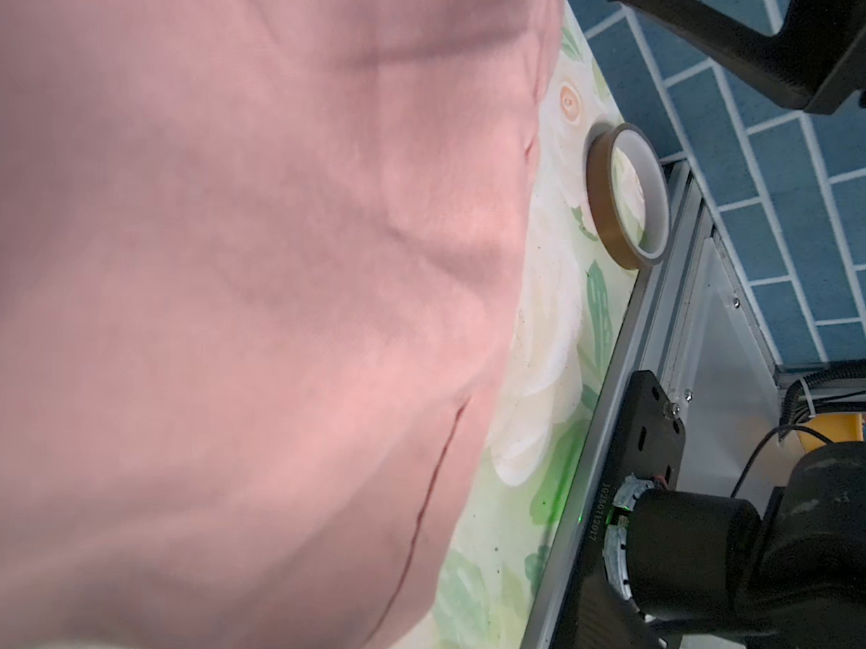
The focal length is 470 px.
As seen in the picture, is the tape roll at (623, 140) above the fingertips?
Yes.

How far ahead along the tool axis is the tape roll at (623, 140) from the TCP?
It's 29.2 centimetres.

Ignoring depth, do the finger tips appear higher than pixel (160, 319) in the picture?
No.

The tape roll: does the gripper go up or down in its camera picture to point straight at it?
I'd say up.

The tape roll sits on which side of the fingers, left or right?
Right, as far as I can tell.

